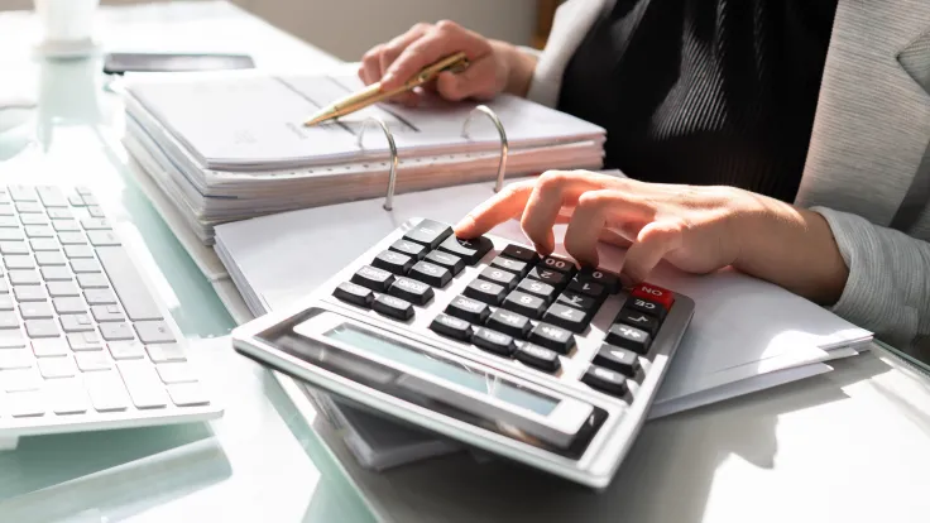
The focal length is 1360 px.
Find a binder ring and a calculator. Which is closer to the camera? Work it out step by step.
Binder ring: at (393, 157), depth ≈ 70.1 cm
Calculator: at (485, 348), depth ≈ 52.7 cm
Depths: 52.7 < 70.1
Closer: calculator
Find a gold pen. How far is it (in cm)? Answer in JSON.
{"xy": [383, 95], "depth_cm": 81.0}
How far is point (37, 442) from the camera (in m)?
0.512
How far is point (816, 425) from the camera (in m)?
0.549
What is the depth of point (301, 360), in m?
0.504
